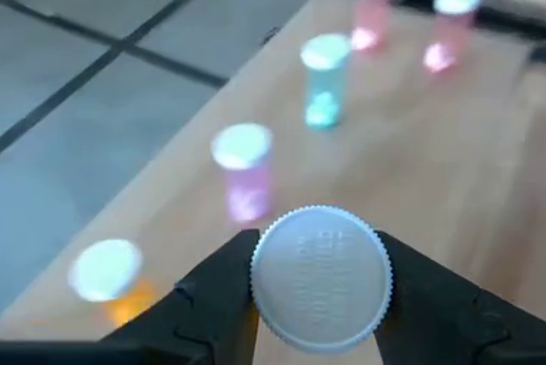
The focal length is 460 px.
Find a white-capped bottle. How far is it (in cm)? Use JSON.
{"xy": [321, 276], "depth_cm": 8.6}
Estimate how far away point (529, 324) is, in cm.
6.4
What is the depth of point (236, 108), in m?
0.342
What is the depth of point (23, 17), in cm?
225.2
